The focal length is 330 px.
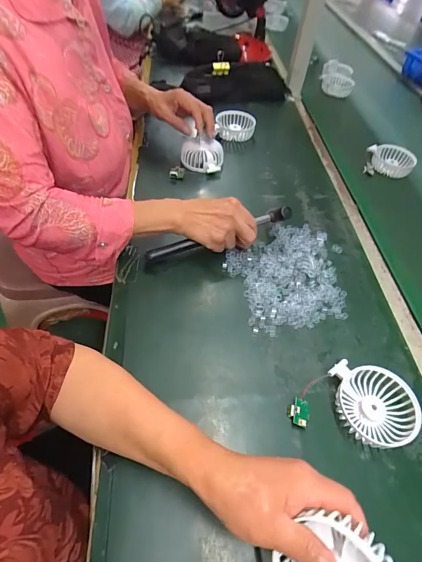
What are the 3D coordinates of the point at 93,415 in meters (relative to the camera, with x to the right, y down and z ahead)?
(-0.117, 0.134, 0.326)

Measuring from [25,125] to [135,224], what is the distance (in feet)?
0.58

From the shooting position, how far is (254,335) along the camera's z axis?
0.45m

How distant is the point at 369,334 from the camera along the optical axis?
0.45 m

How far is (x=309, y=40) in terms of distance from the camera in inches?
29.09

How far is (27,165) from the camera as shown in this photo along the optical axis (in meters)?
0.42

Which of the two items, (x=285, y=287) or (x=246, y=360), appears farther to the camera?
(x=285, y=287)

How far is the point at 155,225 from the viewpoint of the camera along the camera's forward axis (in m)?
0.49

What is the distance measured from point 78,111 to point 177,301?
1.033 ft

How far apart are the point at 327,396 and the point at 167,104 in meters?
0.57

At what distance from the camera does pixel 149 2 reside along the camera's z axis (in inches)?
41.02

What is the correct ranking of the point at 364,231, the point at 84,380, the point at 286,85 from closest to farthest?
the point at 84,380
the point at 364,231
the point at 286,85

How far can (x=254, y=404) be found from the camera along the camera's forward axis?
40.1 centimetres

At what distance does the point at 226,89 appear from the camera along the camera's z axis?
805 millimetres

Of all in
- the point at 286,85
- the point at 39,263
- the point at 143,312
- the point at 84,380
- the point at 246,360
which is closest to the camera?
the point at 84,380

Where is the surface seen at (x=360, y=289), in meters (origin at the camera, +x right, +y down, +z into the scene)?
(0.231, 0.013, 0.505)

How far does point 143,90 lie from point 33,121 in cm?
28.5

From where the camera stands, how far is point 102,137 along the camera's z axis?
0.55 meters

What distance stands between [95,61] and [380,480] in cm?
69.2

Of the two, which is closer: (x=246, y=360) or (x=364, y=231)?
(x=246, y=360)

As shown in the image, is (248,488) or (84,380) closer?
(248,488)

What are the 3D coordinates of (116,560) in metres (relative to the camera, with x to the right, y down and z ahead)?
(-0.087, 0.257, 0.298)

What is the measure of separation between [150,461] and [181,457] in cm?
4.6
